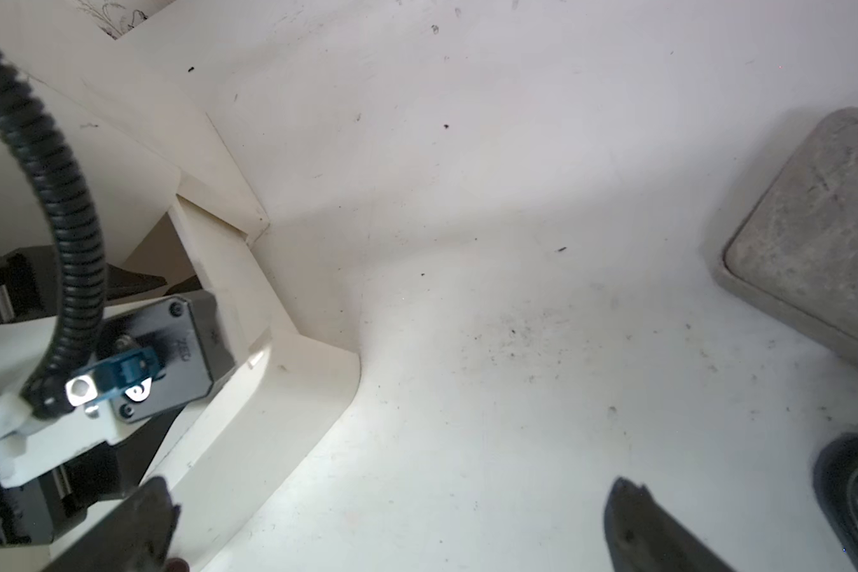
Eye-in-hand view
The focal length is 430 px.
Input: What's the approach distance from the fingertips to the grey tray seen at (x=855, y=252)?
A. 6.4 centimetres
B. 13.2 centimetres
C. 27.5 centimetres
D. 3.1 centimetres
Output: A. 6.4 centimetres
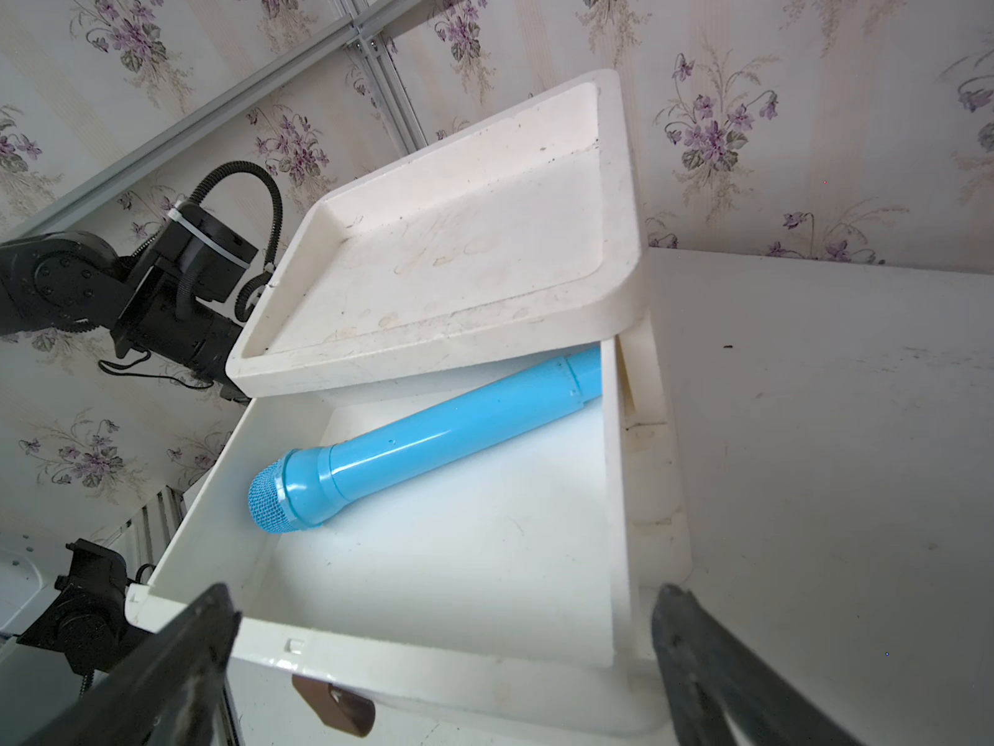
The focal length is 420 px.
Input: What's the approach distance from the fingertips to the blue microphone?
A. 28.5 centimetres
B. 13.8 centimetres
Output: B. 13.8 centimetres
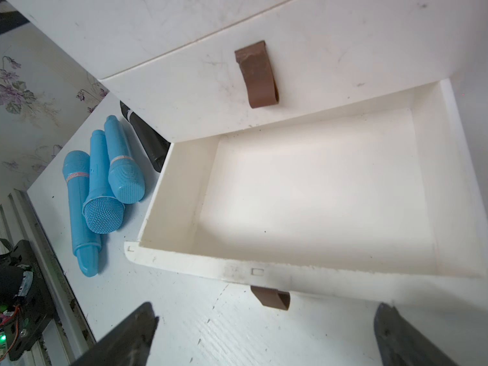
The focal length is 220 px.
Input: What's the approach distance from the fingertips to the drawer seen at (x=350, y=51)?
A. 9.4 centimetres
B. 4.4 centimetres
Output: A. 9.4 centimetres
